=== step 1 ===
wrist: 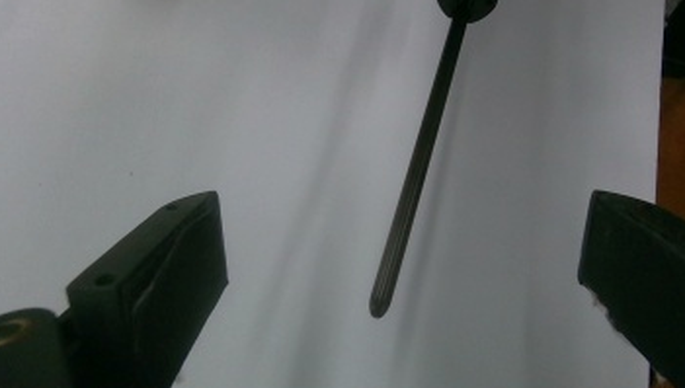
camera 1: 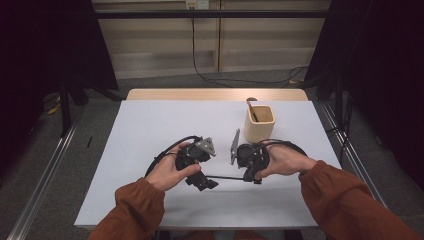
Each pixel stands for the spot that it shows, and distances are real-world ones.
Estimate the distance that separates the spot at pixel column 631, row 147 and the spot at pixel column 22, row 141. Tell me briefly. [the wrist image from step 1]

28.2 cm or so.

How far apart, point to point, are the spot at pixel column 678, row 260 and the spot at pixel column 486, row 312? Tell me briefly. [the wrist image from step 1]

Close to 11.3 cm.

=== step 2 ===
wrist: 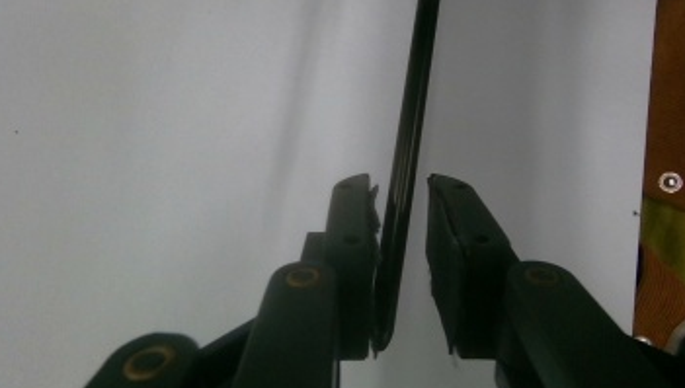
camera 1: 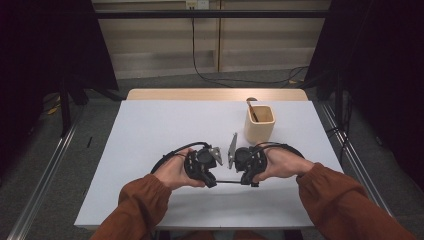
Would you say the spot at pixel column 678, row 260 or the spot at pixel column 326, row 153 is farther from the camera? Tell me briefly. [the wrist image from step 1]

Probably the spot at pixel column 326, row 153.

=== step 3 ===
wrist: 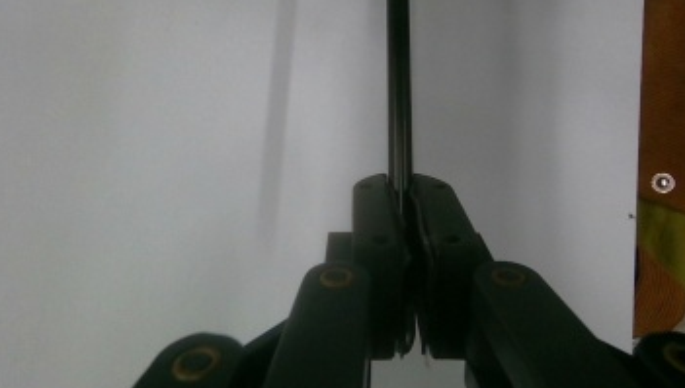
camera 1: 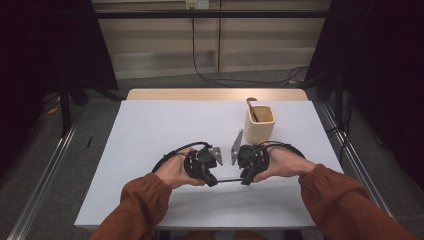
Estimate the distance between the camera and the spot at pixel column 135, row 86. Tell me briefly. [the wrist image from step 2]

Approximately 15.4 cm.

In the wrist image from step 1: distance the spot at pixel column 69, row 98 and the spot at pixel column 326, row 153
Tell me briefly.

Approximately 12.2 cm.

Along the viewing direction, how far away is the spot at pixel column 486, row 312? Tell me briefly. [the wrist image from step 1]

Somewhere near 17.5 cm.

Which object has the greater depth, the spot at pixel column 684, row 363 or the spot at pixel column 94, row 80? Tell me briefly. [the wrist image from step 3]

My answer is the spot at pixel column 94, row 80.

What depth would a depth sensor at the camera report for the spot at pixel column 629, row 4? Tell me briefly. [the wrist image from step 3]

About 17.3 cm.

